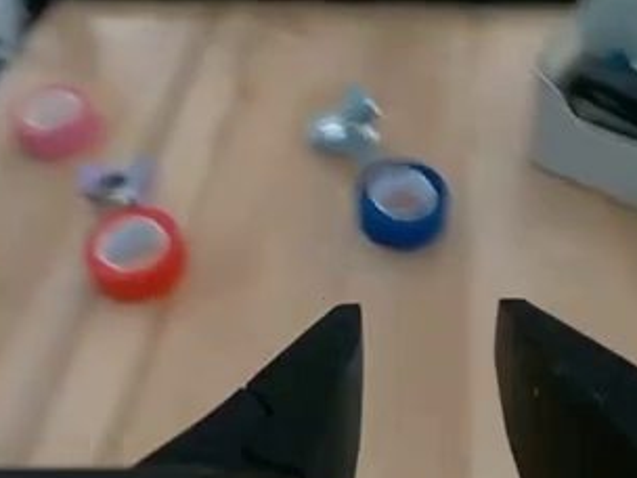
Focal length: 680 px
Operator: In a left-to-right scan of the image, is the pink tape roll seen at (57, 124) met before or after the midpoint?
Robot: before
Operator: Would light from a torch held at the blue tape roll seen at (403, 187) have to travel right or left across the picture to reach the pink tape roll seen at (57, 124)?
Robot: left
